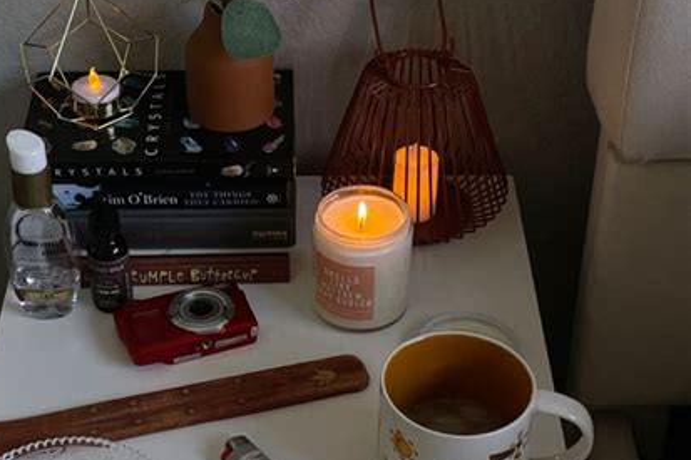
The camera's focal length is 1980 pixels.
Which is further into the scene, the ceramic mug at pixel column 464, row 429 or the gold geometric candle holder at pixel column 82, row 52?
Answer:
the gold geometric candle holder
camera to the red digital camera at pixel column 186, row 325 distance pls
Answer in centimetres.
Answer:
128.3cm
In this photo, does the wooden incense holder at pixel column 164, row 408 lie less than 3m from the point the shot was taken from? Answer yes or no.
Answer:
yes
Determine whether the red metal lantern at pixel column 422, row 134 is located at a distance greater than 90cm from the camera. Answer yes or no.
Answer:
yes
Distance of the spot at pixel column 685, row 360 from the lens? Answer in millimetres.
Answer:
1369mm
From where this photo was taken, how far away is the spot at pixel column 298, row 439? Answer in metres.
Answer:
1.225m
